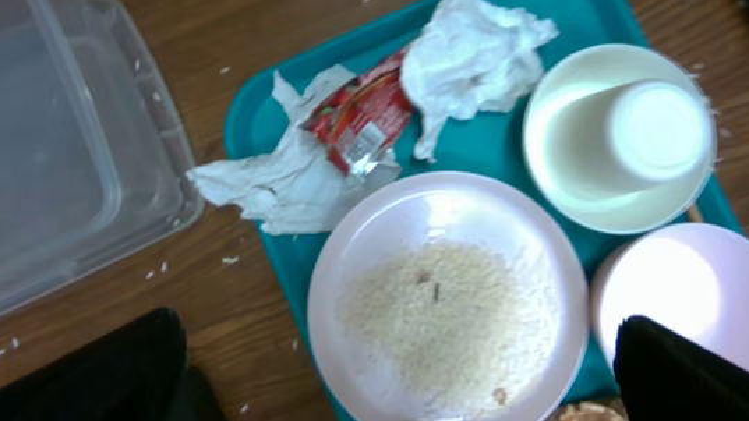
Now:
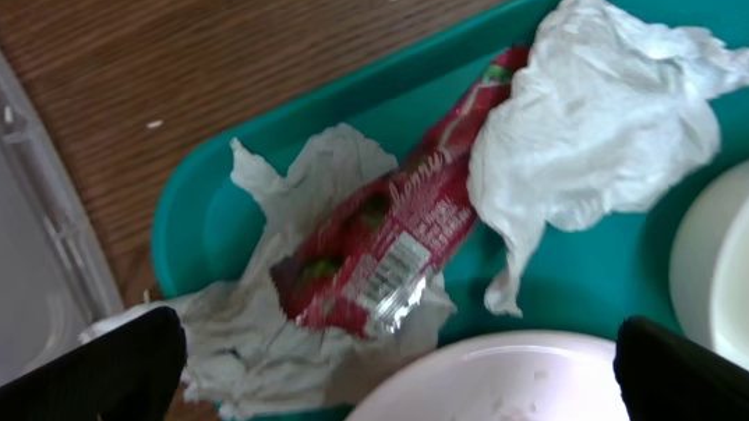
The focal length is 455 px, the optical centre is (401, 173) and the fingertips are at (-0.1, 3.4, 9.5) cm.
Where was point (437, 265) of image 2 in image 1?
[389, 144]
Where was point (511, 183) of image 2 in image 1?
[424, 80]
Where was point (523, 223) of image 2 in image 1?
[433, 103]
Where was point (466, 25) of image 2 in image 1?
[404, 11]
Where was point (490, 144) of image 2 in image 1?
[411, 58]
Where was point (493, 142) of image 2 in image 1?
[413, 57]
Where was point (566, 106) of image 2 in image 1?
[449, 39]
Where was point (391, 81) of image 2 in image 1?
[364, 41]
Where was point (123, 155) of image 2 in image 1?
[205, 88]
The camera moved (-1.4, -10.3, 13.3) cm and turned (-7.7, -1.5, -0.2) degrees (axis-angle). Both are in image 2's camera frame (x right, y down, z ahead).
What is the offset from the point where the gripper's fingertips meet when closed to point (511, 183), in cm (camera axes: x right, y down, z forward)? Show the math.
In image 1: (424, 80)
Lens distortion: small
With the camera's turn undone = (424, 80) rotated by (7.7, 1.5, 0.2) degrees = (438, 14)
Shift in y = 14 - 183 = -169 px
Pixels from centre = 14 - 173 = -159 px
Depth = (focal length · move down - pixels from centre · move ahead) / shift = (455 · (-10.3) - (-159) · 13.3) / (-169) = (-4686.5 - (-2114.7)) / (-169) = -2571.8 / (-169) = 15.2 cm
Right of the camera = (x - centre x) · depth / focal length = (511 - 401) · 15.2 / 455 = 3.7 cm
Down from the camera = (y - centre y) · depth / focal length = (183 - 173) · 15.2 / 455 = 0.3 cm
Offset = (right, down, depth) - fingertips = (3.7, 0.3, 15.2) - (-0.1, 3.4, 9.5) = (3.8, -3.1, 5.7) cm
If I closed now, would that point be between the fingertips? no
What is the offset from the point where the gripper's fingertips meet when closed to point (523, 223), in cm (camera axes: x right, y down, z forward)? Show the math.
In image 1: (433, 103)
Lens distortion: small
With the camera's turn undone = (433, 103) rotated by (7.7, 1.5, 0.2) degrees = (447, 39)
Shift in y = 39 - 223 = -184 px
Pixels from centre = 39 - 173 = -134 px
Depth = (focal length · move down - pixels from centre · move ahead) / shift = (455 · (-10.3) - (-134) · 13.3) / (-184) = (-4686.5 - (-1782.2)) / (-184) = -2904.3 / (-184) = 15.8 cm
Right of the camera = (x - centre x) · depth / focal length = (523 - 401) · 15.8 / 455 = 4.2 cm
Down from the camera = (y - centre y) · depth / focal length = (223 - 173) · 15.8 / 455 = 1.7 cm
Offset = (right, down, depth) - fingertips = (4.2, 1.7, 15.8) - (-0.1, 3.4, 9.5) = (4.3, -1.7, 6.3) cm
If I closed now, would that point be between the fingertips? no
